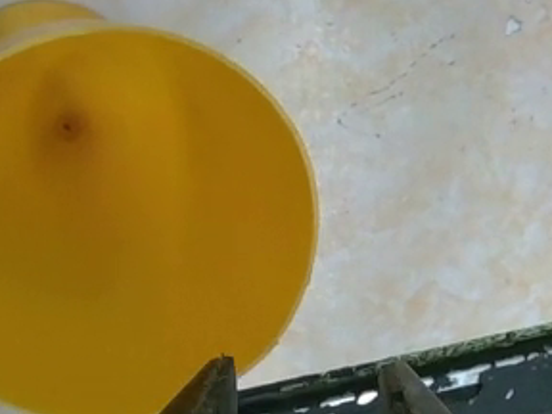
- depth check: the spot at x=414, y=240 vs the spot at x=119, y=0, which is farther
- the spot at x=414, y=240
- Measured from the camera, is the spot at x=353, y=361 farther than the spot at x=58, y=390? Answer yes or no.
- yes
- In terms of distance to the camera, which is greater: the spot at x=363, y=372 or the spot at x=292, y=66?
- the spot at x=363, y=372
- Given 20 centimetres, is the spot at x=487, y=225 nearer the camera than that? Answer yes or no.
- no
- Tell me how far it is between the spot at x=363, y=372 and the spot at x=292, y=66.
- 16.3 centimetres
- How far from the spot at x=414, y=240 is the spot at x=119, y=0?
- 17.8 centimetres
